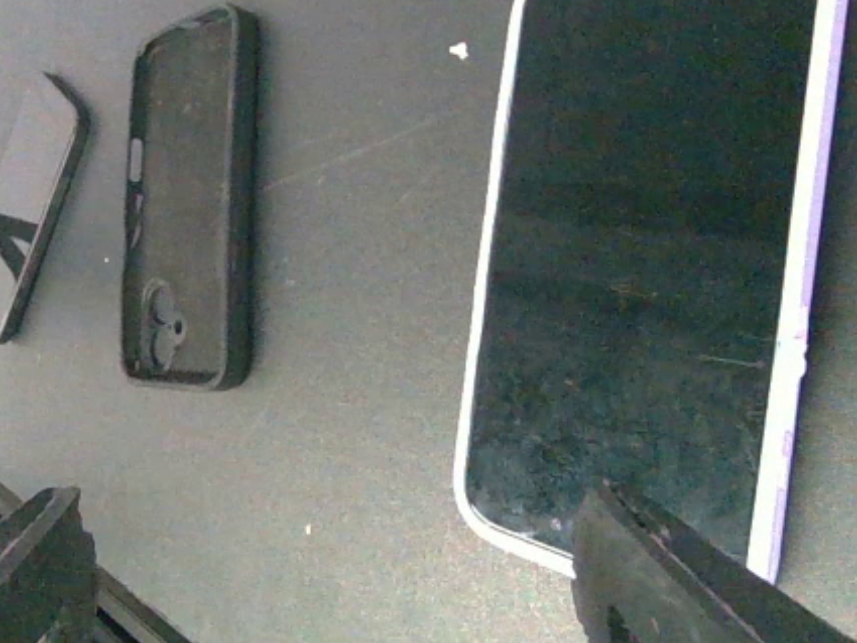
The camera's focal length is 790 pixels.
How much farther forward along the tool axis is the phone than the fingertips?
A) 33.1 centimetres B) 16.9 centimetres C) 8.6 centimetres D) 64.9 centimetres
A
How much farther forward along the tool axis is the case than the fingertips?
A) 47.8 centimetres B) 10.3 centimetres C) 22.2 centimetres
C
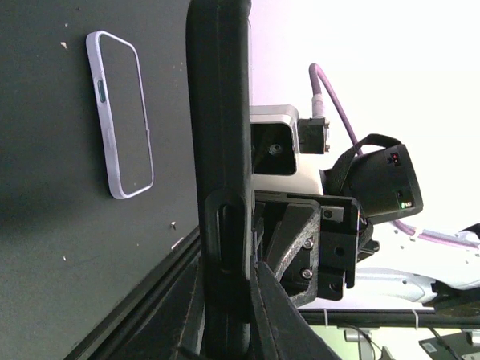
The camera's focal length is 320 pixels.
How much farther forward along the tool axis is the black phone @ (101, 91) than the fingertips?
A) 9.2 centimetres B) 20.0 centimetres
B
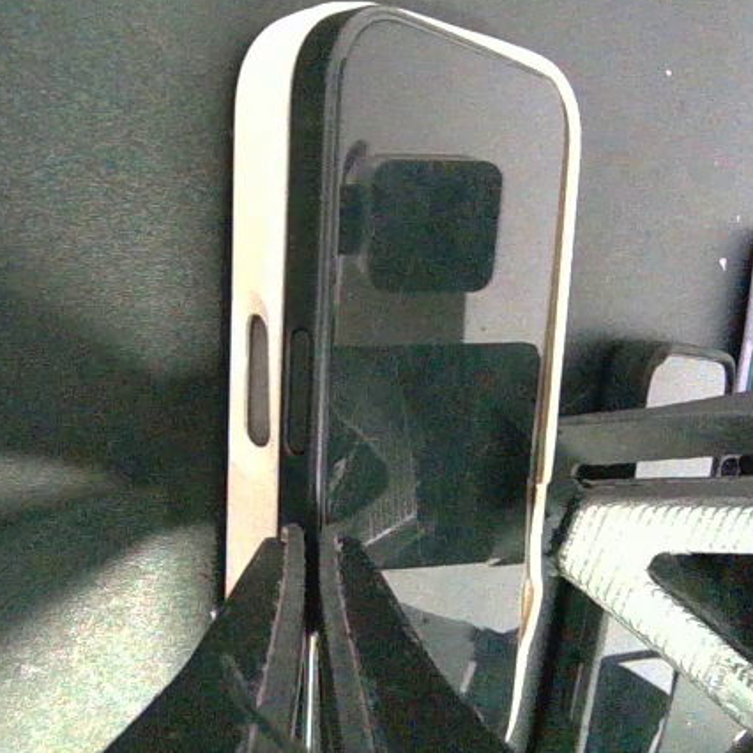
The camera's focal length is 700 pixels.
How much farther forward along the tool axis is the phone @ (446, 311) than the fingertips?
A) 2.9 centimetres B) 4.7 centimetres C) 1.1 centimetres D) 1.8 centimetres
A
